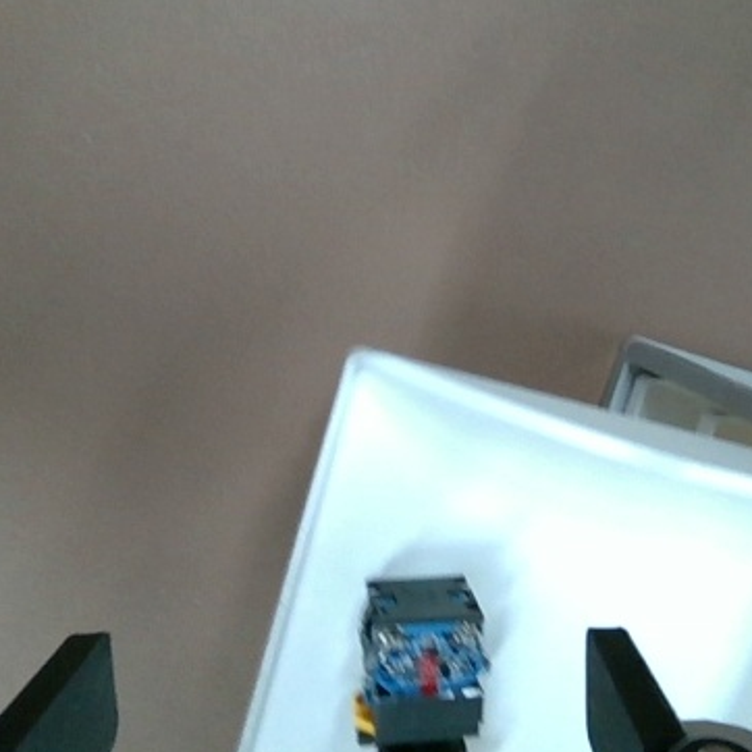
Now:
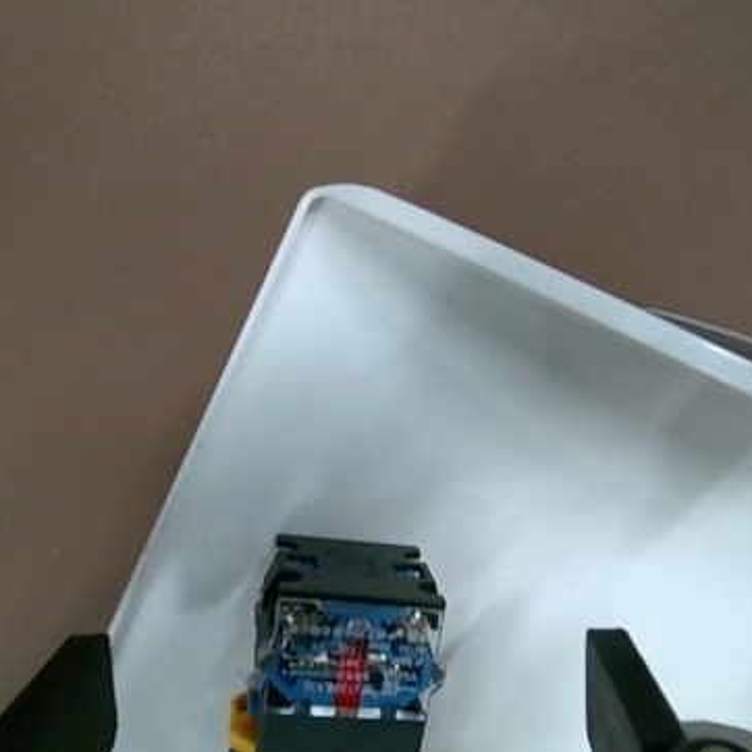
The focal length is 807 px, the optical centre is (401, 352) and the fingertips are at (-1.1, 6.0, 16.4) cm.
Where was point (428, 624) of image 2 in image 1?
[476, 629]
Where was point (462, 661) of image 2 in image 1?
[508, 649]
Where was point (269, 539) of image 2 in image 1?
[362, 584]
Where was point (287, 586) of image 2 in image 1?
[377, 618]
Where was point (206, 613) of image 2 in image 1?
[328, 640]
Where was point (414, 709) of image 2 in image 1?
[475, 687]
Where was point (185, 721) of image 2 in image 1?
[324, 714]
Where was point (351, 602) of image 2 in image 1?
[421, 622]
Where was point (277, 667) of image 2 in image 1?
[379, 672]
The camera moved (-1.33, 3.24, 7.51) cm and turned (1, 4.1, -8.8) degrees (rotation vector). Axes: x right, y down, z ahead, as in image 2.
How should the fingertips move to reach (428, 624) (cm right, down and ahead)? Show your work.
Match in image 1: (476, 629)
Lens distortion: small
Without the rotation = (476, 629) rotated by (-1, -4.1, 8.8) degrees = (374, 648)
Disparity in x = 374 - 428 = -54 px
Pixels from centre = 374 - 401 = -27 px
Depth = (focal length * move right - pixels from centre * move ahead) / disparity = (807 * (-1.33) - (-27) * 7.51) / (-54) = (-1073.31 - (-202.77)) / (-54) = -870.54 / (-54) = 16.1 cm
Right of the camera = (x - centre x) * depth / focal length = (428 - 401) * 16.1 / 807 = 0.5 cm
Down from the camera = (y - centre y) * depth / focal length = (624 - 352) * 16.1 / 807 = 5.4 cm
Offset = (right, down, depth) - fingertips = (0.5, 5.4, 16.1) - (-1.1, 6.0, 16.4) = (1.6, -0.6, -0.3) cm
Between the fingers? yes
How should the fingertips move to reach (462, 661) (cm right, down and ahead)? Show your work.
Match in image 1: (508, 649)
Lens distortion: small
Without the rotation = (508, 649) rotated by (-1, -4.1, 8.8) degrees = (403, 672)
Disparity in x = 403 - 462 = -59 px
Pixels from centre = 403 - 401 = 2 px
Depth = (focal length * move right - pixels from centre * move ahead) / disparity = (807 * (-1.33) - 2 * 7.51) / (-59) = (-1073.31 - 15.02) / (-59) = -1088.33 / (-59) = 18.4 cm
Right of the camera = (x - centre x) * depth / focal length = (462 - 401) * 18.4 / 807 = 1.4 cm
Down from the camera = (y - centre y) * depth / focal length = (661 - 352) * 18.4 / 807 = 7.0 cm
Offset = (right, down, depth) - fingertips = (1.4, 7.0, 18.4) - (-1.1, 6.0, 16.4) = (2.5, 1.0, 2.0) cm
Between the fingers? no
